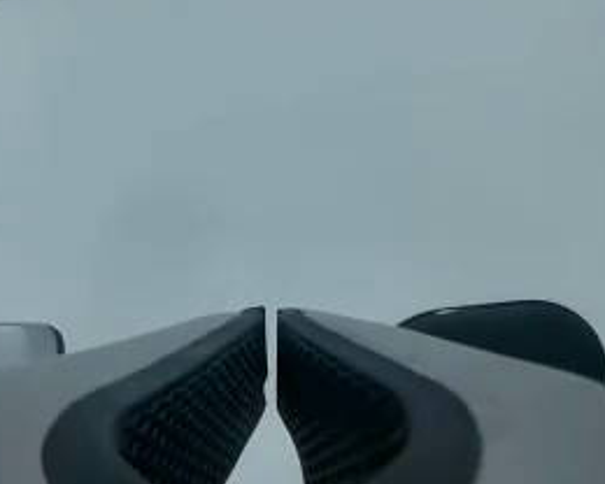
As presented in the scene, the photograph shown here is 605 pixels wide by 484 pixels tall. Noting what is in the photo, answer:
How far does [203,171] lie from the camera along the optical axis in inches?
27.53

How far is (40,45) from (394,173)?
113.6cm

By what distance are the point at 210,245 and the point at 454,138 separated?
0.522m

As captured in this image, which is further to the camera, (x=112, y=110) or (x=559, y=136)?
(x=112, y=110)

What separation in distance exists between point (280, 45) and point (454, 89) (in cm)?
40.8

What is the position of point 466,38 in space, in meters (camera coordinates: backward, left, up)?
(-0.675, -0.390, 0.437)

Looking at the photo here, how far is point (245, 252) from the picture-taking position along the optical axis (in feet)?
2.191

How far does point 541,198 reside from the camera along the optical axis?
61.6 cm

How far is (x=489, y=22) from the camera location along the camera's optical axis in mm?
672

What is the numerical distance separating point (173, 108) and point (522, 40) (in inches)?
32.98

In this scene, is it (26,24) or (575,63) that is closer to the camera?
(575,63)

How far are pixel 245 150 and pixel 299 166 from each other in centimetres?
11.8

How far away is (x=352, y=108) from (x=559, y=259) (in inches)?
19.47

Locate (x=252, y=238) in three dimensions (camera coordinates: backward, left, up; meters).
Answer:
(-0.670, 0.094, 0.005)

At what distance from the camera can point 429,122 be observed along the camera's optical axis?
66.1 centimetres

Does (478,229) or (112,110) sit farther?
(112,110)

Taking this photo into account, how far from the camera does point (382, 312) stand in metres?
0.627

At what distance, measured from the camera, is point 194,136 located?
0.713m

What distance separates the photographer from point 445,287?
2.034 ft

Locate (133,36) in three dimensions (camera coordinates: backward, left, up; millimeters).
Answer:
(-781, 469, 546)

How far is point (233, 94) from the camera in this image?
717 mm
